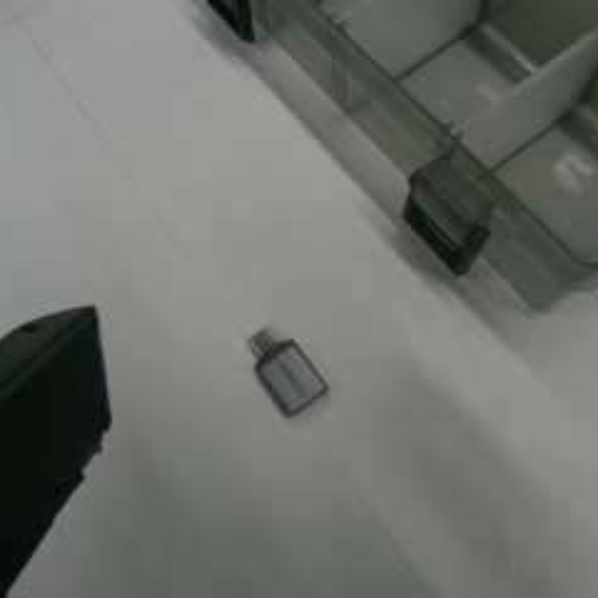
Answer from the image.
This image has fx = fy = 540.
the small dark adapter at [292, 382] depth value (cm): 15.7
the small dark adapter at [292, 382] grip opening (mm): 14
